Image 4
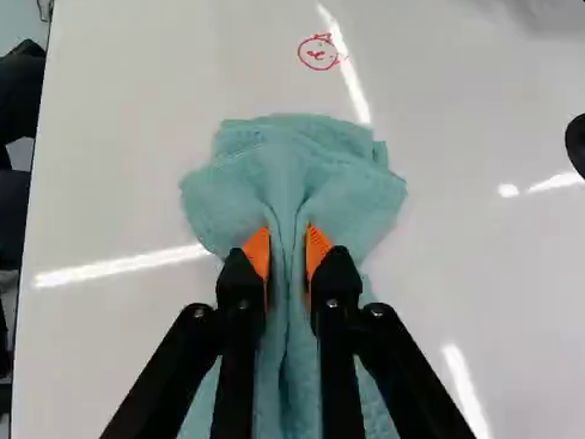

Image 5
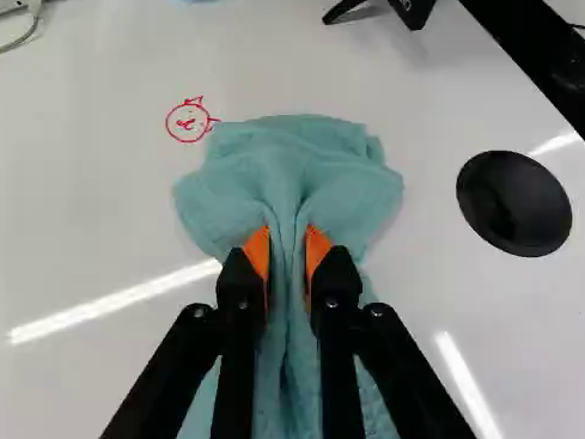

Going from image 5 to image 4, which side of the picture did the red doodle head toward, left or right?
right

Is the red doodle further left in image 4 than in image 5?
no

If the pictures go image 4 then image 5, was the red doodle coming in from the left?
no

